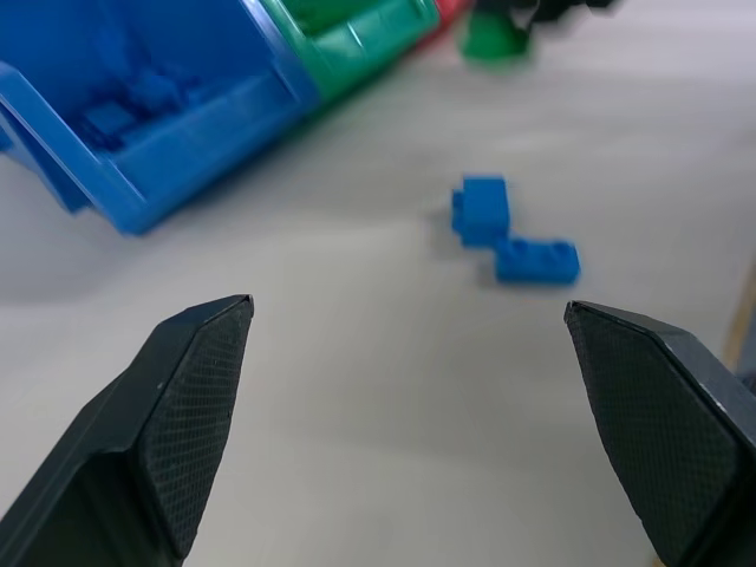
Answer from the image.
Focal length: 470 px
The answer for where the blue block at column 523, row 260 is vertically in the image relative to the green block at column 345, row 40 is down.
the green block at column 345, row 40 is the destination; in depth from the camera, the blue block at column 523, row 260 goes farther
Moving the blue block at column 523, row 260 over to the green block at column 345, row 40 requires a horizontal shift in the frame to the left.
